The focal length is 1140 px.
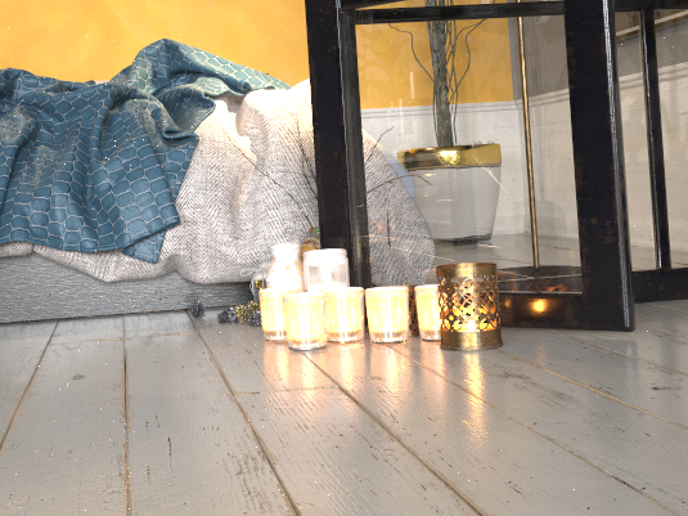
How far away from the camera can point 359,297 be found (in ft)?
6.93

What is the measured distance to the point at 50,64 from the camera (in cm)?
478

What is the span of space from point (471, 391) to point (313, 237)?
978 mm

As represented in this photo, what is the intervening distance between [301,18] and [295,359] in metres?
3.25

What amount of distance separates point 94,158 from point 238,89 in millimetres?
597

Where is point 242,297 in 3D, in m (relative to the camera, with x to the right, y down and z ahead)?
(-0.25, 0.10, 2.83)

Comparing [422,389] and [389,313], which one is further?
[389,313]

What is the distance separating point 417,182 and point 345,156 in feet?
0.55

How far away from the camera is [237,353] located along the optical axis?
2.08m

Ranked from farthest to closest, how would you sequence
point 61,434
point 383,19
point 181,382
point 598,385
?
1. point 383,19
2. point 181,382
3. point 598,385
4. point 61,434

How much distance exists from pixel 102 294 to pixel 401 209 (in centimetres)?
88

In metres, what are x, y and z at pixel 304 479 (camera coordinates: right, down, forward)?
(-0.04, 0.23, 1.20)

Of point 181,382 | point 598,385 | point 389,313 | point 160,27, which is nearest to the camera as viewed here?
point 598,385

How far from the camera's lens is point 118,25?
4827 mm

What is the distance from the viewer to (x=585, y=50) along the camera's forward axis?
6.58ft

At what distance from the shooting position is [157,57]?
3.25m

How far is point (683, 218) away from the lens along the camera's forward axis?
2507 millimetres

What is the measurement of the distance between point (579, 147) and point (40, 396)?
3.32 ft

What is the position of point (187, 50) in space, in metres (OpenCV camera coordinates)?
(-0.45, -0.59, 3.18)

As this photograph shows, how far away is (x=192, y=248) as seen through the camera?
2.67 metres

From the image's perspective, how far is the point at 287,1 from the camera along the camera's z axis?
4964mm

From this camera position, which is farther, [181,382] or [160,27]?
[160,27]

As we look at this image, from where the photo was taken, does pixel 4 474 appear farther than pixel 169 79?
No
